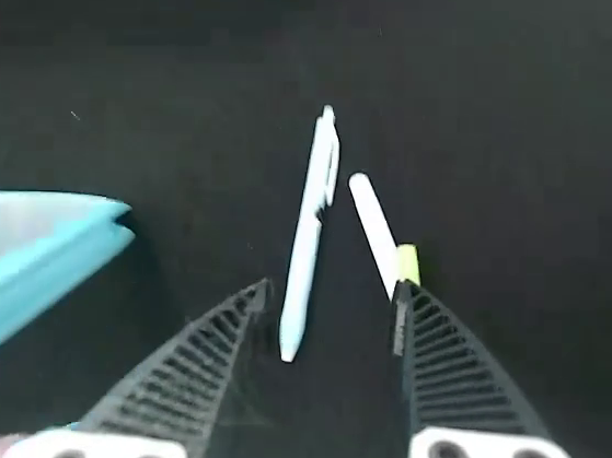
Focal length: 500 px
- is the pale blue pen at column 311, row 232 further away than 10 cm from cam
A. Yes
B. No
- A.
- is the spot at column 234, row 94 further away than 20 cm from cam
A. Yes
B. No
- A.
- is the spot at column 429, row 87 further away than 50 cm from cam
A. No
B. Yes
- A.
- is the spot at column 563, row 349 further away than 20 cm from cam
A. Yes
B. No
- A.
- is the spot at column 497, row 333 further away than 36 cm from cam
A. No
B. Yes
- A.
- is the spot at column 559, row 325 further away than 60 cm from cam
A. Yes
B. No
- B.
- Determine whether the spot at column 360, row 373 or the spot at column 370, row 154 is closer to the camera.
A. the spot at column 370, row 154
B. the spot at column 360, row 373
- B.
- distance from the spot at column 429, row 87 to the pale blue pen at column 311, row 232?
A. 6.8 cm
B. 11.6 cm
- B.
